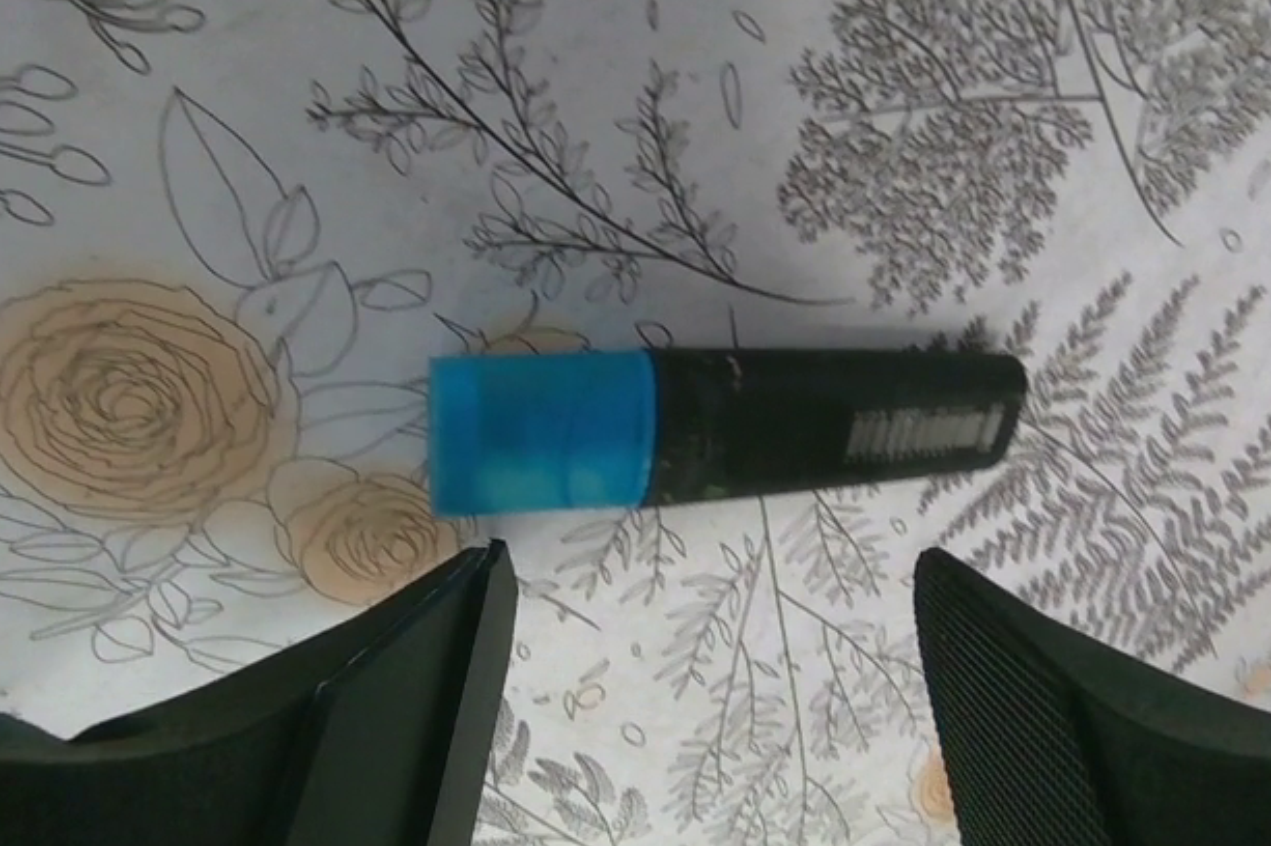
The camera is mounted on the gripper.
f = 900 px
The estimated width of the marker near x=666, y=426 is 2.4 centimetres.
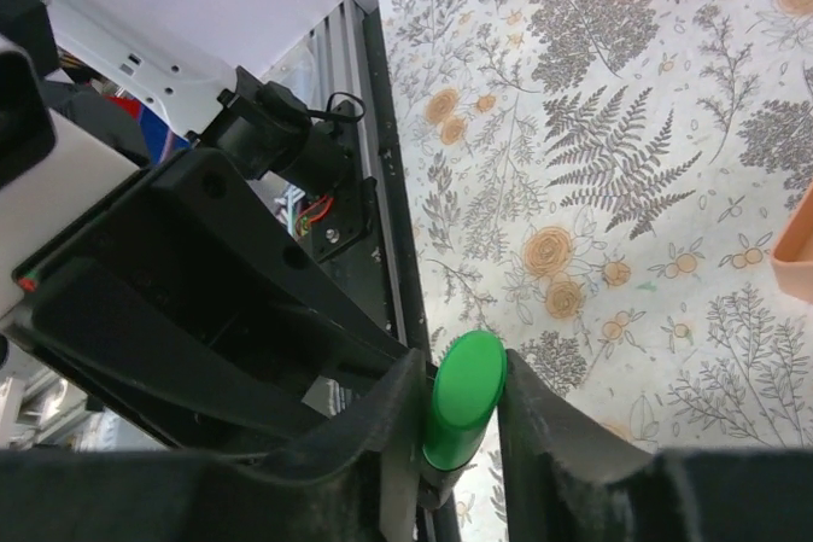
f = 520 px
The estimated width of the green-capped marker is 1.4 centimetres.
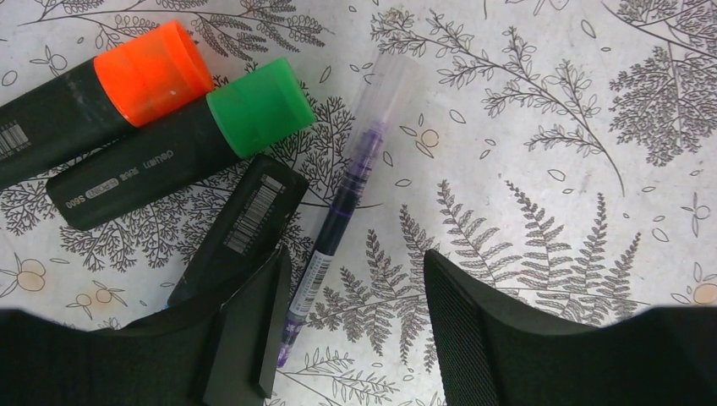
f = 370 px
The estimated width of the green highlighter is 2.5 centimetres.
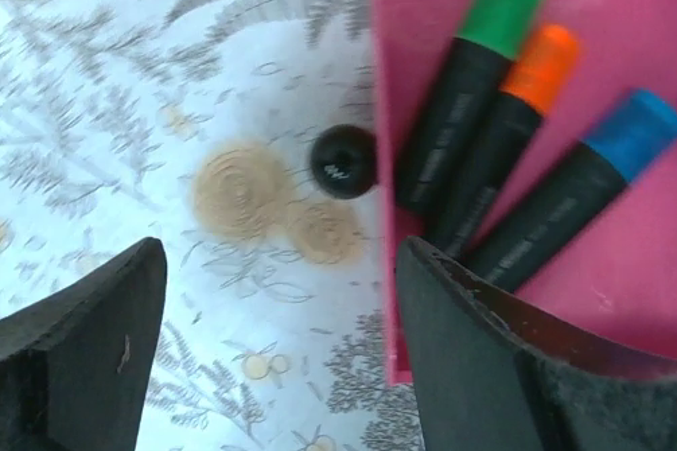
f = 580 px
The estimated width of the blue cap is 3.2 centimetres.
